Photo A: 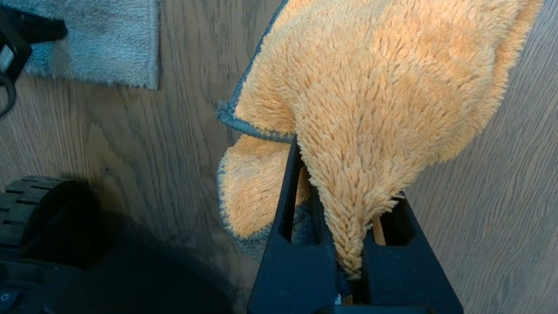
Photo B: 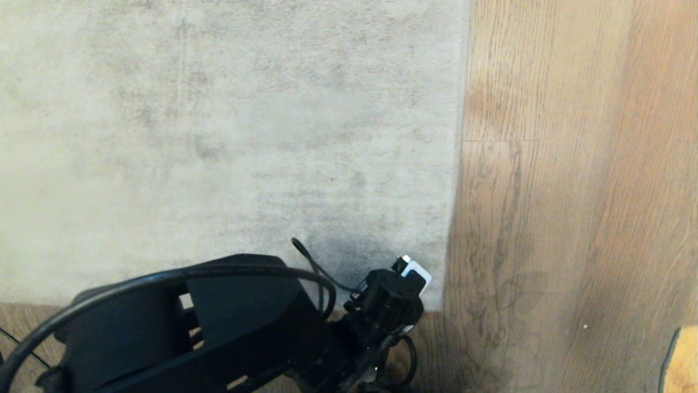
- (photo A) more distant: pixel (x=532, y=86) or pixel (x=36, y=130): pixel (x=36, y=130)
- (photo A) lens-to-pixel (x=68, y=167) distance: 50.2 cm
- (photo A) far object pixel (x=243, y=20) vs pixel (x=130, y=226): pixel (x=130, y=226)
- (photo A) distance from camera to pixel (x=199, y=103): 43.5 cm
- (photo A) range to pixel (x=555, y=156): 40.8 cm
